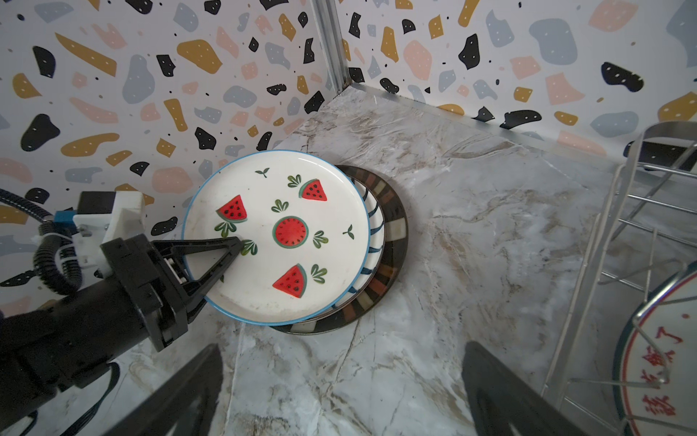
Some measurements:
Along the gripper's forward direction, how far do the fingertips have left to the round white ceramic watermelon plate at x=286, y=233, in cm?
about 19.4 centimetres
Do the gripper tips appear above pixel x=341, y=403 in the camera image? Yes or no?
yes
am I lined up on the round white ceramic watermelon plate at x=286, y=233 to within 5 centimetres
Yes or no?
no
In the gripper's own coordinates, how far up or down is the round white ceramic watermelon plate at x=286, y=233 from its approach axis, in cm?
down: 6.2 centimetres
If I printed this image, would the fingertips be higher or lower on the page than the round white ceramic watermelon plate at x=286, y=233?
lower
